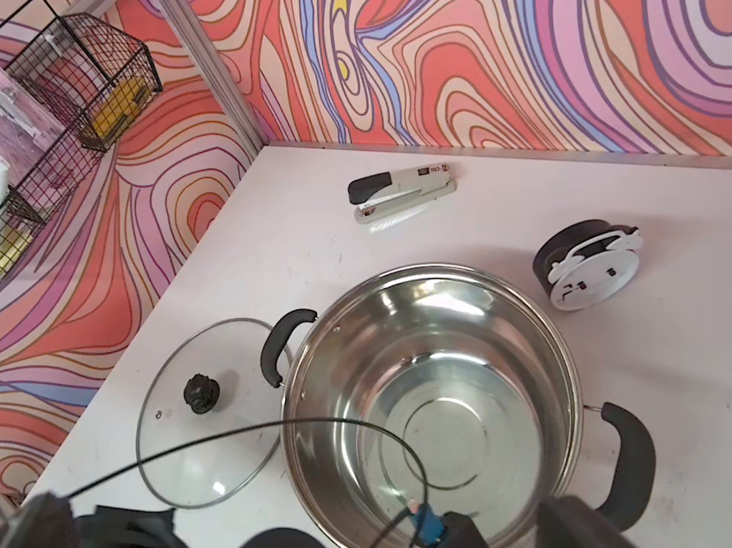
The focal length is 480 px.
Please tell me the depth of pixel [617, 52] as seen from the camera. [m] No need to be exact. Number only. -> 0.58
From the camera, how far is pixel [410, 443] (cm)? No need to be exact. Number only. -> 54
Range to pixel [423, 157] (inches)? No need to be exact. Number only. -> 31
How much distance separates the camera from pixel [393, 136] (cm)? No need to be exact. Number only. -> 83
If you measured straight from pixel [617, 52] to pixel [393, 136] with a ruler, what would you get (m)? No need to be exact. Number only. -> 0.35
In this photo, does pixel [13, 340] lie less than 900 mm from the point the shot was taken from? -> yes
